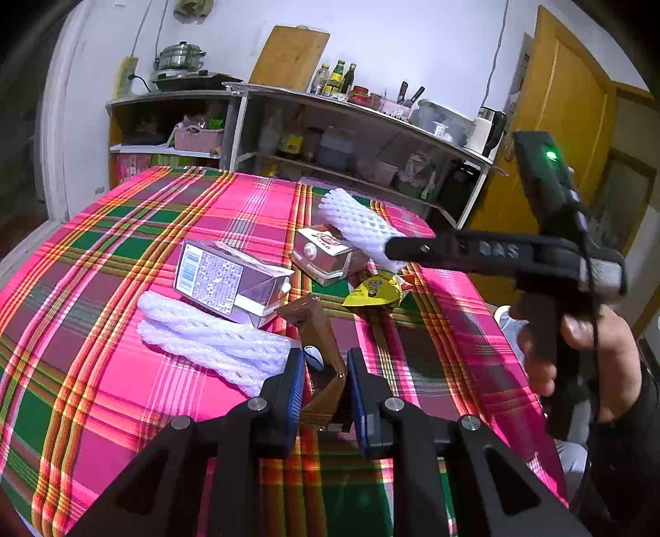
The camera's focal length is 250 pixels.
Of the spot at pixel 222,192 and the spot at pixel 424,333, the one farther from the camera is the spot at pixel 222,192.
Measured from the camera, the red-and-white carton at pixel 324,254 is 222 millimeters away.
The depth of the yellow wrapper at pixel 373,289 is 215 millimeters.
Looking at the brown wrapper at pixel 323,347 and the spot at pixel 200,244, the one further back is the spot at pixel 200,244.
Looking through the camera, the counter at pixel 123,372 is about 116 millimeters away.
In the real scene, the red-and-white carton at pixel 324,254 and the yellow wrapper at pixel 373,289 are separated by 53 millimeters, point to point.
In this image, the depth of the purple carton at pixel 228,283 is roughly 145 millimeters.
